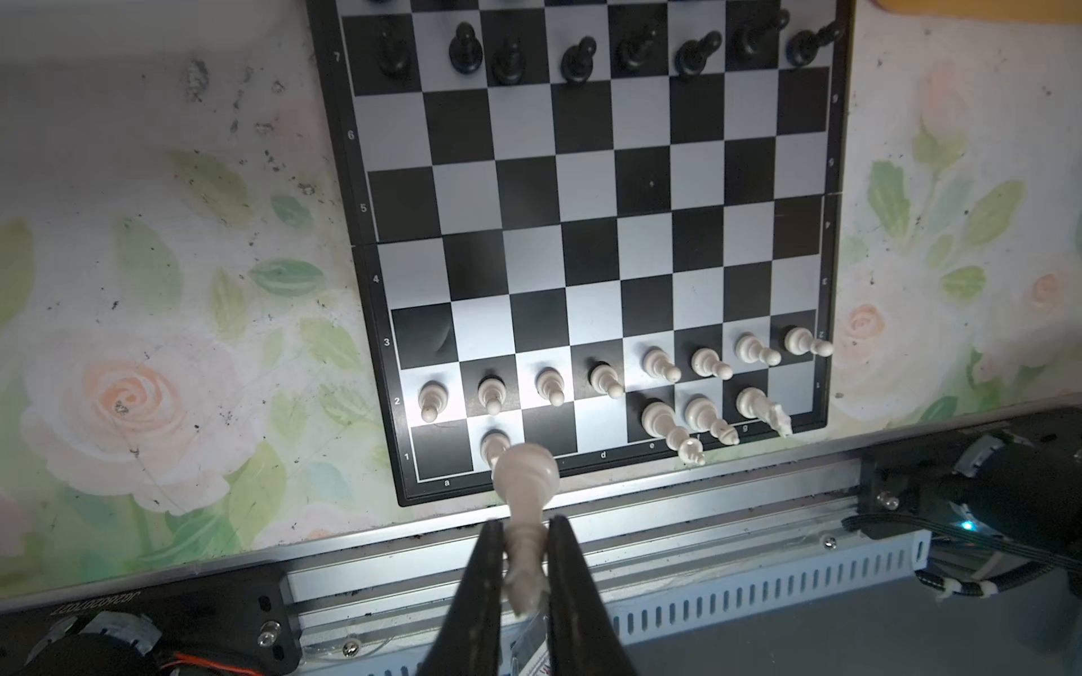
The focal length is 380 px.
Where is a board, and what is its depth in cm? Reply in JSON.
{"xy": [590, 193], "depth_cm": 20.4}
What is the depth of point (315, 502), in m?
0.23
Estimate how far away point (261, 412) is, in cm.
21.8
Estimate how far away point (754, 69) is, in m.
0.20
